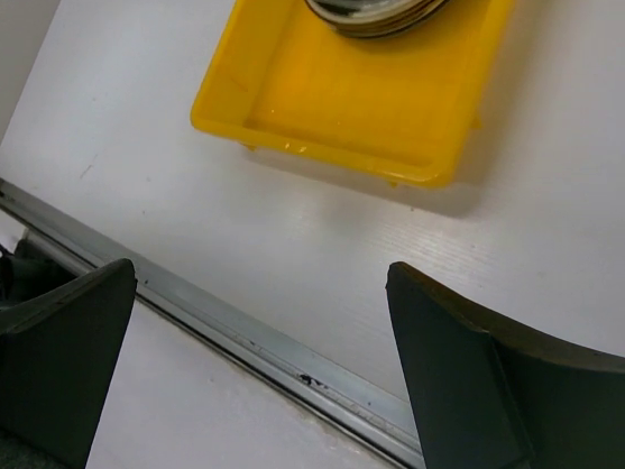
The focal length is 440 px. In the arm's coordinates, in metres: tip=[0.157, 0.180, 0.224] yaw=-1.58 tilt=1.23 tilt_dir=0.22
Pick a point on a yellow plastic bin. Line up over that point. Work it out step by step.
Yellow plastic bin: pixel (382, 106)
Where the gripper would land: (429, 311)
Gap right in the picture ≈ -0.024 m
Gap up in the picture ≈ 0.174 m
Picture right, in the arm's axes = (cos(yaw), sin(yaw)) = (cos(-1.58), sin(-1.58)) = (-0.009, -1.000)
Picture up, in the arm's axes = (-sin(yaw), cos(yaw)) = (1.000, -0.009)
Move = gap right × picture right + gap up × picture up = -0.024 × (-0.009, -1.000) + 0.174 × (1.000, -0.009) = (0.174, 0.022) m
New position = tip + move = (0.157, 0.180) + (0.174, 0.022) = (0.331, 0.202) m
Distance to move = √(0.174² + 0.022²) = 0.175 m
Already lined up (within 0.02 m)? 0.175 ≥ 0.02, so no
